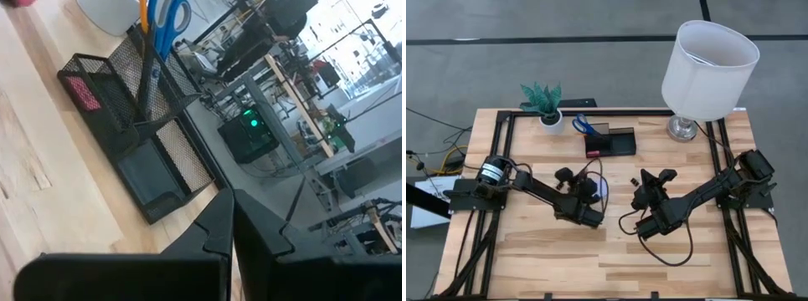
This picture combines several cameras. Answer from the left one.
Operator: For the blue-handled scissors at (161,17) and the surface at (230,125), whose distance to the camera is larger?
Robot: The surface at (230,125).
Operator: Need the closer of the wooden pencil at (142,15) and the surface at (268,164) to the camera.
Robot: The wooden pencil at (142,15).
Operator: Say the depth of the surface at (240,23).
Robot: 308.9 cm.
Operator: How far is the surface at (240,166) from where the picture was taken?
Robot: 289.7 cm.
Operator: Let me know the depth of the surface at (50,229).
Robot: 22.1 cm.
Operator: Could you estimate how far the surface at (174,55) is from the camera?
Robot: 35.7 cm.
